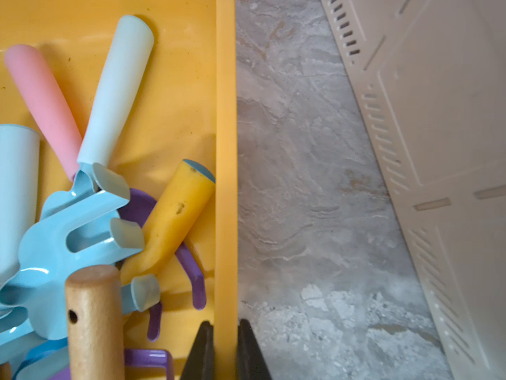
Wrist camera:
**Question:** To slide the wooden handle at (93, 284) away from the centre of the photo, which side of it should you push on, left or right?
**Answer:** right

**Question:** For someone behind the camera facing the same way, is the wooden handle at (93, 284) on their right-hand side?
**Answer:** no

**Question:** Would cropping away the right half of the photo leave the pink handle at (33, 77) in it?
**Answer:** yes

